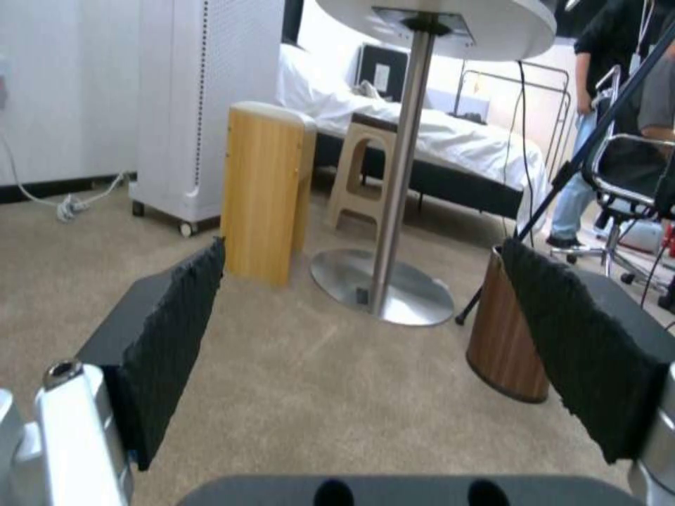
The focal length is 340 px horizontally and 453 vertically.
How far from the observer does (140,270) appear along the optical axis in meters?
1.082

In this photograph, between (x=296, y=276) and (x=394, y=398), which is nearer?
(x=394, y=398)

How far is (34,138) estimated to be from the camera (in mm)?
1341

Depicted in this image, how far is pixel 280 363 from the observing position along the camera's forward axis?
2.794 feet

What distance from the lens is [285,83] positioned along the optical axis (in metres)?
2.718

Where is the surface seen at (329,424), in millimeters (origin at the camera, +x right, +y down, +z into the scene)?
(-18, 274, 726)

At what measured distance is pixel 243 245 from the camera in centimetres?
117.4

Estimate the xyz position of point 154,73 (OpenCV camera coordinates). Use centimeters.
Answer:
(-73.0, -53.6, 135.0)

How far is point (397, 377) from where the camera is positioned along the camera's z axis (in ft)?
2.961

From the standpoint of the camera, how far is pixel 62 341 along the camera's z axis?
0.760 m

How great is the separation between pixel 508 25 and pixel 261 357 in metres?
1.022

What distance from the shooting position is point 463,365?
101.0 cm

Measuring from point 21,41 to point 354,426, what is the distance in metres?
1.578

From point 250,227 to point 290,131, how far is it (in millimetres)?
276

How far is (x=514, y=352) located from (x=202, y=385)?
0.776 meters

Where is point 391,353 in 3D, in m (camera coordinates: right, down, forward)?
(0.155, 0.218, 0.985)

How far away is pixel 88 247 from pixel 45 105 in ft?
1.925

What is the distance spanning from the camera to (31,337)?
75.3 centimetres

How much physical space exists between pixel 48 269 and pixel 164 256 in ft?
1.042

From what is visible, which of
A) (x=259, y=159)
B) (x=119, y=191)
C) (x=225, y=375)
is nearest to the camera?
(x=225, y=375)

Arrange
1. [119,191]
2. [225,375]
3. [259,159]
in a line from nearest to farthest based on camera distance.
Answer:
1. [225,375]
2. [259,159]
3. [119,191]

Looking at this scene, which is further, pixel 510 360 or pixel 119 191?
pixel 119 191

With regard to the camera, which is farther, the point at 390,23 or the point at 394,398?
the point at 390,23
